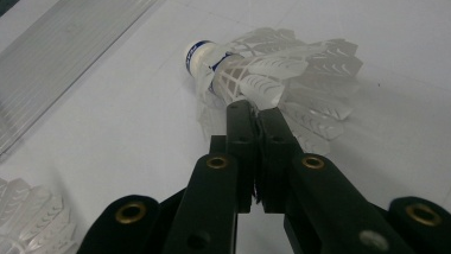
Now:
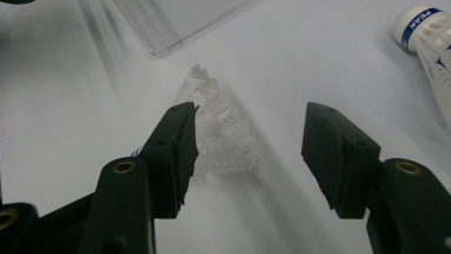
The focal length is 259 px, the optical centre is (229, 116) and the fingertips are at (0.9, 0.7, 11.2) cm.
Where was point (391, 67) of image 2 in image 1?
[194, 104]
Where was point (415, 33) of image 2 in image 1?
[193, 68]
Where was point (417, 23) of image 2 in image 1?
[189, 59]
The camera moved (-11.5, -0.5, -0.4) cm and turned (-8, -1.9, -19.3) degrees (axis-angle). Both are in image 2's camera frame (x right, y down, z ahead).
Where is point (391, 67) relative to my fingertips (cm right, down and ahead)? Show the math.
Same point in image 1: (194, 104)
Lens distortion: small
Without the rotation = (194, 104) rotated by (8, 1.9, 19.3) degrees = (214, 58)
Parallax in x = 214 − 391 = -177 px
Pixels from centre = 214 − 229 = -15 px
Depth = (focal length × move right − pixels from centre × move ahead) ÷ parallax = (259 × (-11.5) − (-15) × (-0.4)) ÷ (-177) = (-2978.5 − 6) ÷ (-177) = -2984.5 ÷ (-177) = 16.9 cm
Right of the camera = (x − centre x) × depth ÷ focal length = (391 − 229) × 16.9 ÷ 259 = 10.6 cm
Down from the camera = (y − centre y) × depth ÷ focal length = (67 − 116) × 16.9 ÷ 259 = -3.2 cm
From the fingertips = (right, down, depth) − fingertips = (10.6, -3.2, 16.9) − (0.9, 0.7, 11.2) = (9.7, -3.9, 5.7) cm
Between the fingers? no
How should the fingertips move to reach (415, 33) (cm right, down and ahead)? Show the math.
Same point in image 1: (193, 68)
Lens distortion: small
Without the rotation = (193, 68) rotated by (8, 1.9, 19.3) degrees = (225, 22)
Parallax in x = 225 − 415 = -190 px
Pixels from centre = 225 − 229 = -4 px
Depth = (focal length × move right − pixels from centre × move ahead) ÷ parallax = (259 × (-11.5) − (-4) × (-0.4)) ÷ (-190) = (-2978.5 − 1.6) ÷ (-190) = -2980.1 ÷ (-190) = 15.7 cm
Right of the camera = (x − centre x) × depth ÷ focal length = (415 − 229) × 15.7 ÷ 259 = 11.3 cm
Down from the camera = (y − centre y) × depth ÷ focal length = (33 − 116) × 15.7 ÷ 259 = -5.0 cm
From the fingertips = (right, down, depth) − fingertips = (11.3, -5.0, 15.7) − (0.9, 0.7, 11.2) = (10.4, -5.7, 4.5) cm
Between the fingers? no
